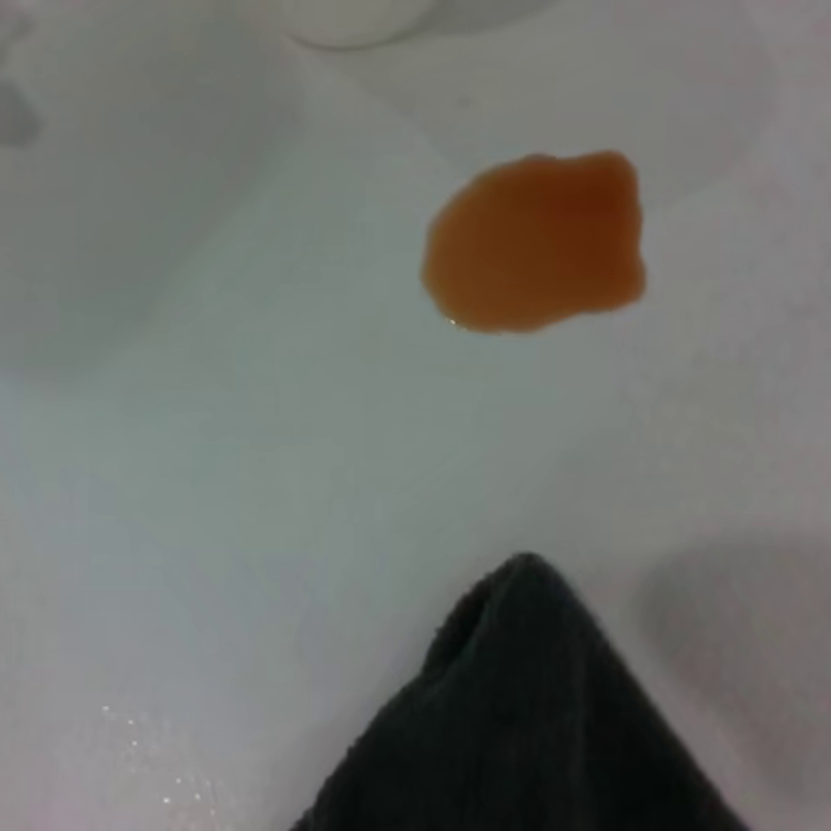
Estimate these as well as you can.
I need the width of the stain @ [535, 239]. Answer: 46 mm
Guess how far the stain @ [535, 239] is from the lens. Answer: 231 mm
